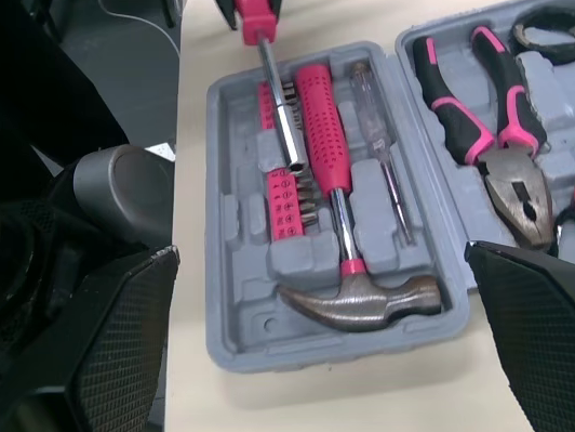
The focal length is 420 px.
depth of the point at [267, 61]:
230 mm.
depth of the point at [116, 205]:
370 mm.
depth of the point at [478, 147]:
218 mm.
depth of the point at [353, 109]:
262 mm.
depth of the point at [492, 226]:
200 mm.
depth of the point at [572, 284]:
68 mm.
